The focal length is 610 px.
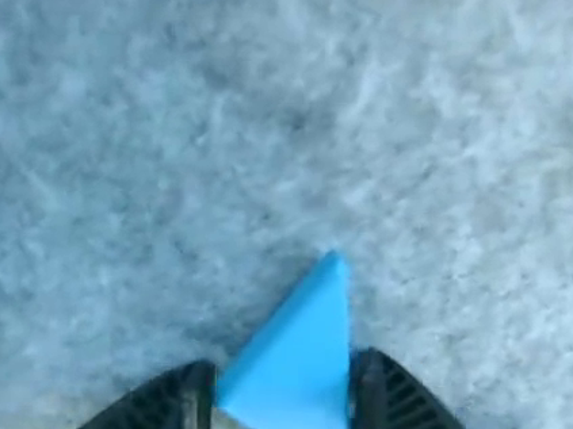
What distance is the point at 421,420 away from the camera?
3.84 inches

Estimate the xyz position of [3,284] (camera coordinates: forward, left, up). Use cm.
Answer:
(9.7, 4.6, -1.1)

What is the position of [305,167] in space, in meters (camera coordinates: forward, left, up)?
(0.104, -0.003, 0.008)

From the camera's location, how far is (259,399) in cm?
10.4

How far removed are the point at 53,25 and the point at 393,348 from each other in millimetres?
79

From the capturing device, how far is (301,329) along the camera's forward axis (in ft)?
0.34

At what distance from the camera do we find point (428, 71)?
10.6 centimetres

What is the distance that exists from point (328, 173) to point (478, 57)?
3.2 centimetres

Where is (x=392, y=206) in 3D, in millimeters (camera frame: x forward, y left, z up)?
(108, -18, 1)

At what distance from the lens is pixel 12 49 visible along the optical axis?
3.62 inches

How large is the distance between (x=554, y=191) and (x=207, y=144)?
6.3cm

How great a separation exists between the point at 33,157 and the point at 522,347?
95mm

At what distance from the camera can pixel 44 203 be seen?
0.10 meters

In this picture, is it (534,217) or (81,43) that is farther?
(534,217)

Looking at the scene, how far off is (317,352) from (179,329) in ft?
0.08

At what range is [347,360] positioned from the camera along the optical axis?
0.10 m

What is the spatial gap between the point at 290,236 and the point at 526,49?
2.01 inches

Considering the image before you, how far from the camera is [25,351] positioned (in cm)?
9.9

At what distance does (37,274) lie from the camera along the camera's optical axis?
9.8 cm
